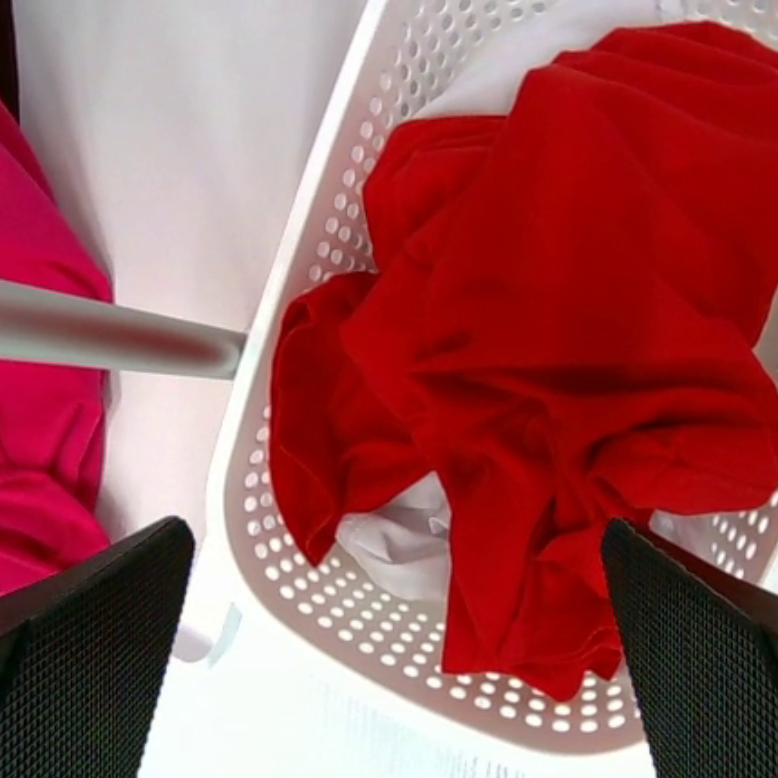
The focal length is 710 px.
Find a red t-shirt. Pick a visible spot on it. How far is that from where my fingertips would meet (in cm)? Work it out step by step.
Where the fingertips would meet: pixel (398, 519), depth ≈ 14.9 cm
Red t-shirt: pixel (578, 328), depth ≈ 24.3 cm
Ahead = object depth - fingertip depth = 24.3 - 14.9 = 9.4 cm
Right of the fingertips ≈ 6.1 cm
Down from the fingertips ≈ -5.5 cm
Straight-line distance = √(ahead² + right² + down²) = √(9.4² + 6.1² + (-5.5)²) = 12.5 cm
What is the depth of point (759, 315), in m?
0.273
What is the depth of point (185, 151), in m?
0.430
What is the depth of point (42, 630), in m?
0.089
